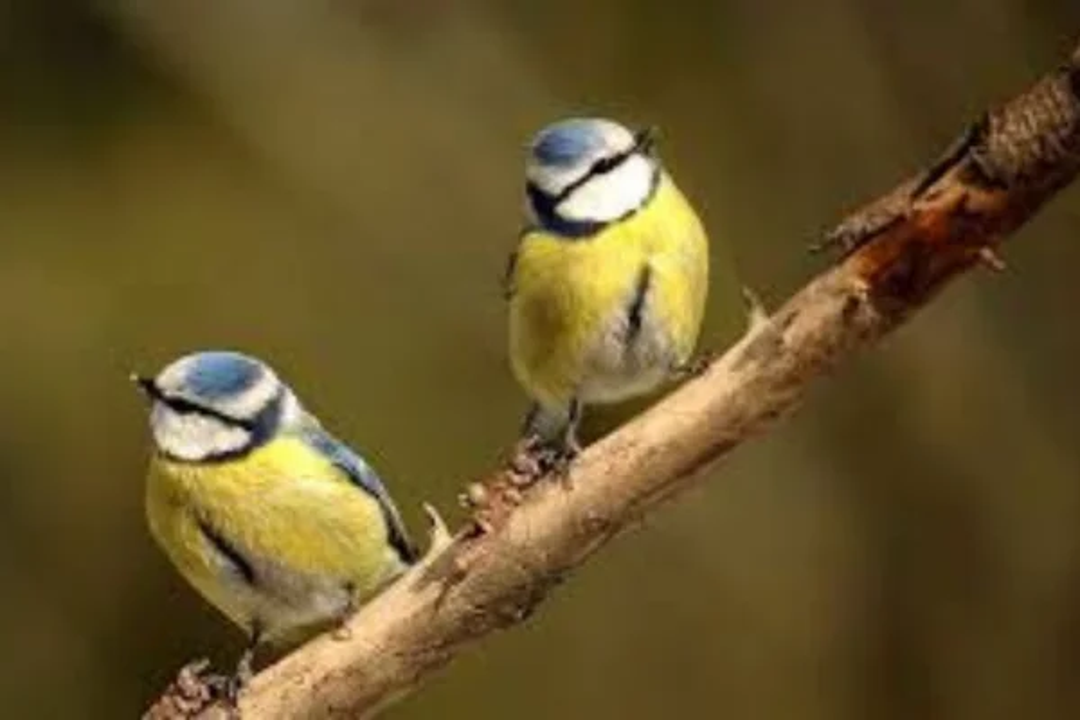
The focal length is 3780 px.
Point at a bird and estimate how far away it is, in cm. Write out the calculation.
Position in the image: (602, 276)
Edge pixels: (569, 459), (616, 125)
Size in the image = sqrt((616 - 569)^2 + (459 - 125)^2) = 337 px
Physical size ≈ 8.0 cm
Distance from the camera = focal length * physical size / size in the image = 3780 * 8.0 / 337 = 89.7 cm
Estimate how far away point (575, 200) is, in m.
0.897
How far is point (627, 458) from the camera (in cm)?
89.6
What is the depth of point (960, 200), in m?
0.854
